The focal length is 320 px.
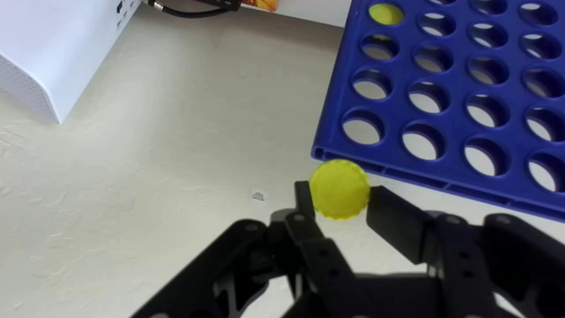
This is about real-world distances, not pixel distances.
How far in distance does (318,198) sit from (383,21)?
0.144m

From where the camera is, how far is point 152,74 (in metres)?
0.419

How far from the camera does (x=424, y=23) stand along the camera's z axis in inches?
9.36

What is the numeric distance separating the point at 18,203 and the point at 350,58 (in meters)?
0.364

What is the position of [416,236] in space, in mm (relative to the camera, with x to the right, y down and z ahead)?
(43, 24, 105)

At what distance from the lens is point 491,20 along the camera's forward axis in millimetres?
227

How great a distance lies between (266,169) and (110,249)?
18.0cm

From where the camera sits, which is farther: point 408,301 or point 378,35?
point 378,35

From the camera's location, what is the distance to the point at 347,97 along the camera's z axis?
19.6 cm

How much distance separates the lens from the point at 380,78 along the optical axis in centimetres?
20.9

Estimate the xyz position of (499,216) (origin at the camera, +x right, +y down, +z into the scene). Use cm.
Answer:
(8.2, 2.1, 12.3)

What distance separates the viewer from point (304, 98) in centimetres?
42.0

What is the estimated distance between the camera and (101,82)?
1.338 ft

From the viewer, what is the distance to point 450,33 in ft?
0.740

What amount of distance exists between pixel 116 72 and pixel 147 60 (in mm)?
41

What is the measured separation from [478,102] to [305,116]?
0.740 feet

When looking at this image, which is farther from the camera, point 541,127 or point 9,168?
point 9,168

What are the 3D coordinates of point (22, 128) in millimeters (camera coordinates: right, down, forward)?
(-302, -38, 375)

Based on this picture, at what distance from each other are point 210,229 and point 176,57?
0.239 m

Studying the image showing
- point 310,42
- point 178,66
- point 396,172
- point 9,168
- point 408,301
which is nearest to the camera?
point 408,301

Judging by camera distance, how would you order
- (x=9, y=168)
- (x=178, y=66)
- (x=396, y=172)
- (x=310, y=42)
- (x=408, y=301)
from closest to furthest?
(x=408, y=301)
(x=396, y=172)
(x=9, y=168)
(x=178, y=66)
(x=310, y=42)

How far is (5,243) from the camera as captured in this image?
1.057 ft
